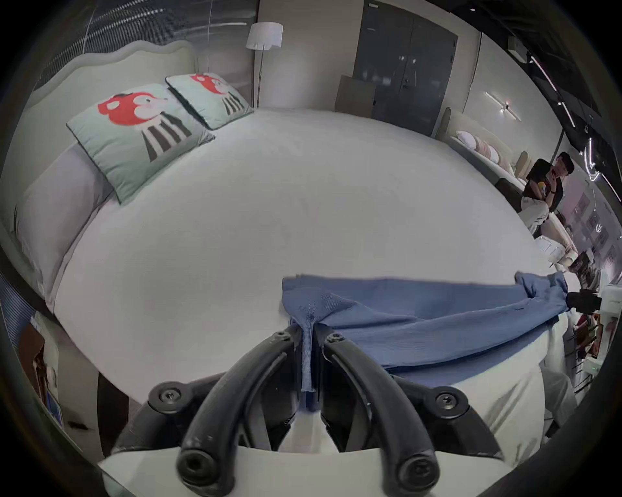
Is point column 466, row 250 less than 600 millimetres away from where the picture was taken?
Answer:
yes
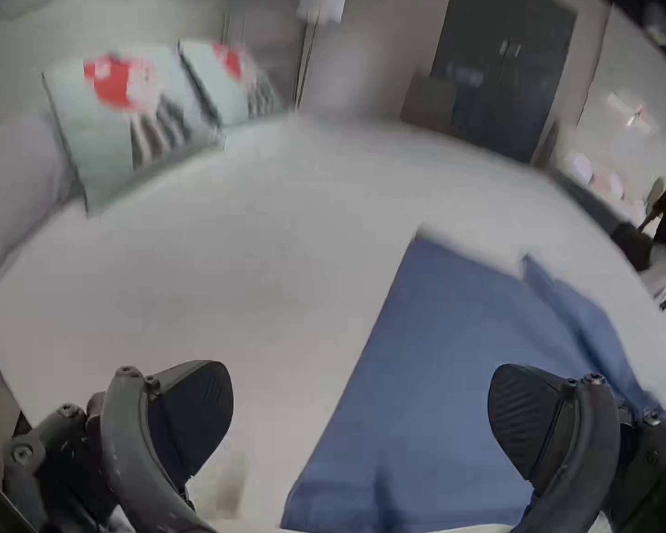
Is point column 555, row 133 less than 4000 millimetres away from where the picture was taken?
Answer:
yes
